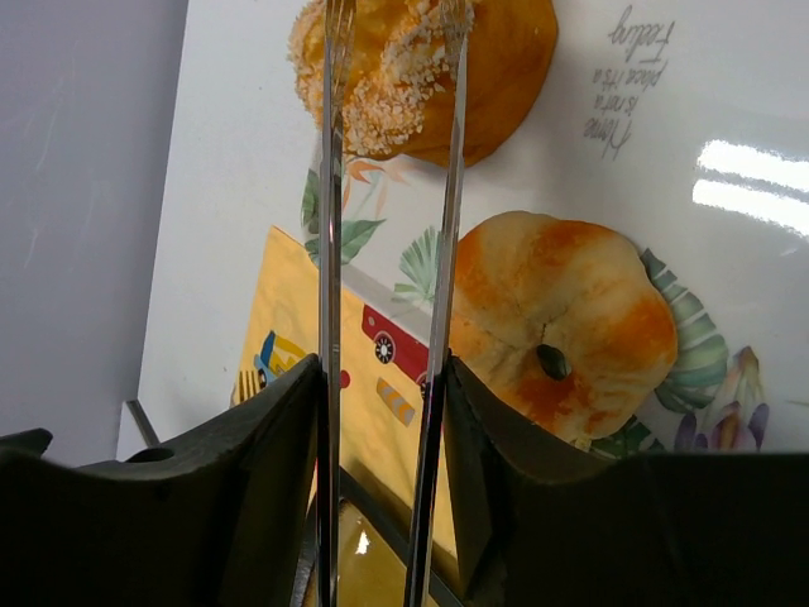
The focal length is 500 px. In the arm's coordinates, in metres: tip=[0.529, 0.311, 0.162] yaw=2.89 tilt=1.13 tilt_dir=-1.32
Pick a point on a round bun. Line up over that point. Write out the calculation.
Round bun: at (564, 323)
Spot straight below the gripper: (549, 353)
Gap right in the image ≈ 0.012 m
Gap up in the image ≈ 0.013 m
Image right, in the arm's axes = (cos(yaw), sin(yaw)) = (cos(2.89), sin(2.89)) = (-0.969, 0.249)
Image up, in the arm's axes = (-sin(yaw), cos(yaw)) = (-0.249, -0.969)
Move = gap right × image right + gap up × image up = 0.012 × (-0.969, 0.249) + 0.013 × (-0.249, -0.969) = (-0.015, -0.010) m
Target = tip + move = (0.529, 0.311) + (-0.015, -0.010) = (0.514, 0.301) m
Distance to move = √((-0.015)² + (-0.010)²) = 0.018 m
Lined up to begin with (within 0.02 m)? 0.018 < 0.02, so yes
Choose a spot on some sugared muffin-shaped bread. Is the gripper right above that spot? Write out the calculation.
Sugared muffin-shaped bread: at (504, 62)
Spot straight below the gripper: (549, 353)
Gap right in the image ≈ -0.015 m
Gap up in the image ≈ 0.132 m
Image right, in the arm's axes = (cos(yaw), sin(yaw)) = (cos(2.89), sin(2.89)) = (-0.969, 0.249)
Image up, in the arm's axes = (-sin(yaw), cos(yaw)) = (-0.249, -0.969)
Move = gap right × image right + gap up × image up = -0.015 × (-0.969, 0.249) + 0.132 × (-0.249, -0.969) = (-0.018, -0.132) m
Target = tip + move = (0.529, 0.311) + (-0.018, -0.132) = (0.511, 0.179) m
Distance to move = √((-0.018)² + (-0.132)²) = 0.133 m
Lined up (within 0.02 m)? 0.133 ≥ 0.02, so no
